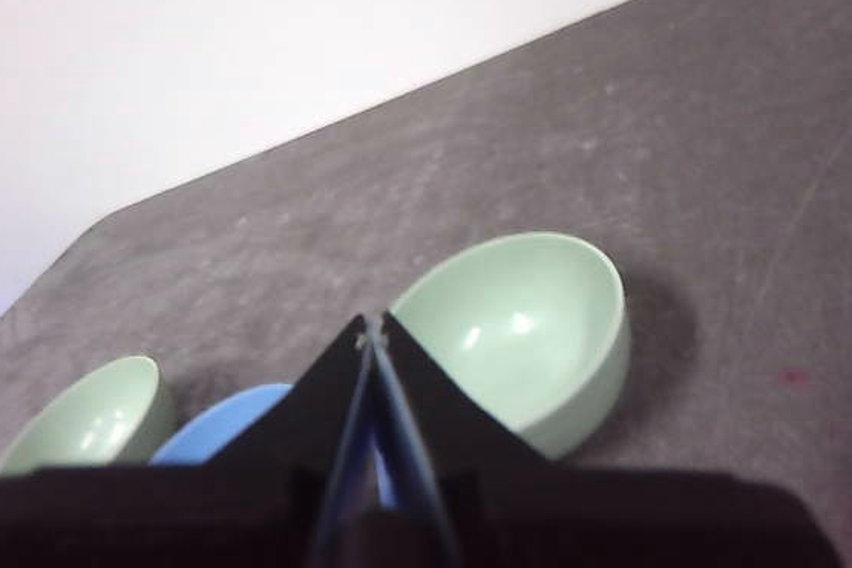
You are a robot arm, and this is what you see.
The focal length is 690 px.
**Checking alignment with the blue bowl located at (210,430): does the arm go left or right?**
left

**How far is it from the fingertips to the green bowl located at (520,319)? Roughly is fine.**
roughly 276 mm

**If I want the jaws centered on the blue bowl located at (210,430) vertically in the wrist view, how far up or down do I go? Roughly is fine.**
down by 197 mm

**how far is the blue bowl located at (210,430) in front of gripper along the direction its pointing
Roughly is fine.**
roughly 209 mm

